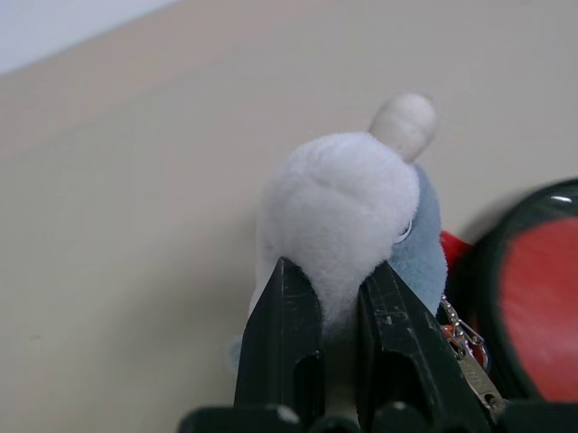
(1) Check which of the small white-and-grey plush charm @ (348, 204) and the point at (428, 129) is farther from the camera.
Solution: point at (428, 129)
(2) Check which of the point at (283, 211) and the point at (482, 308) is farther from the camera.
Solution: point at (482, 308)
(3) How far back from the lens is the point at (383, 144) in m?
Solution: 0.082
